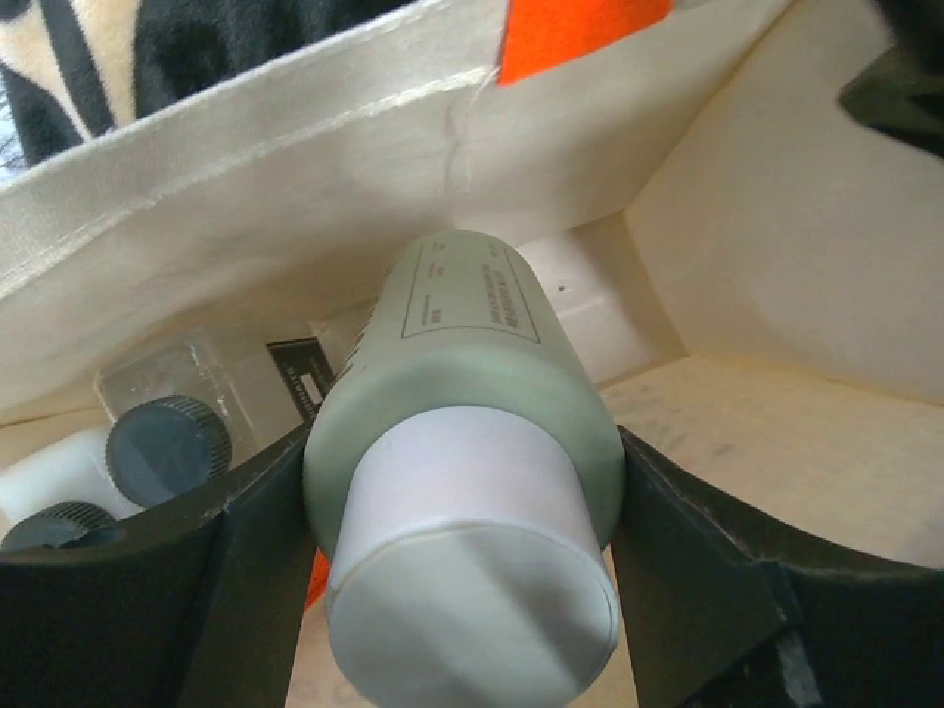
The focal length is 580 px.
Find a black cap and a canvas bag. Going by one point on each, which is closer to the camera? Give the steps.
Black cap: at (168, 443), depth ≈ 17.7 cm
Canvas bag: at (732, 244), depth ≈ 23.0 cm
Compare the depths: 17.7 < 23.0
Closer to the camera: black cap
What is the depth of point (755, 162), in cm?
19.5
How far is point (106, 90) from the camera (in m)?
0.198
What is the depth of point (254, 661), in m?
0.097
